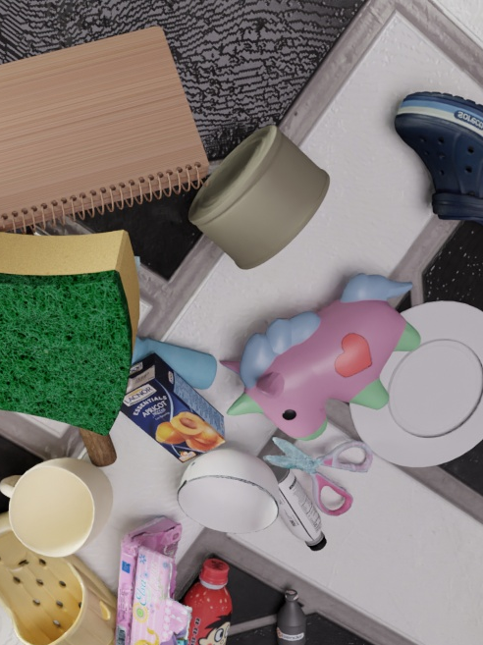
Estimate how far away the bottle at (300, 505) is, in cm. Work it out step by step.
Endpoints: (279, 477), (321, 550)
Real size ≈ 10.0 cm
Size in the image = √((321 − 279)² + (550 − 477)²) = 84 px
Focal length ≈ 900 px
Depth = focal length × real size ÷ size in the image = 900 × 10.0 ÷ 84 = 107.1 cm
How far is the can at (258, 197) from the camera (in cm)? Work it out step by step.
Endpoints: (301, 150), (214, 244)
Real size ≈ 12.7 cm
Size in the image = √((301 − 214)² + (244 − 150)²) = 128 px
Depth = focal length × real size ÷ size in the image = 900 × 12.7 ÷ 128 = 89.3 cm
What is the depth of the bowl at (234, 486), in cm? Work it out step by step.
Endpoints: (177, 492), (278, 492)
Real size ≈ 11.4 cm
Size in the image = 278 − 177 = 101 px
Depth = focal length × real size ÷ size in the image = 900 × 11.4 ÷ 101 = 101.6 cm
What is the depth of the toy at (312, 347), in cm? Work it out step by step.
Endpoints: (228, 413), (402, 315)
Real size ≈ 21.6 cm
Size in the image = √((402 − 228)² + (413 − 315)²) = 200 px
Depth = focal length × real size ÷ size in the image = 900 × 21.6 ÷ 200 = 97.2 cm
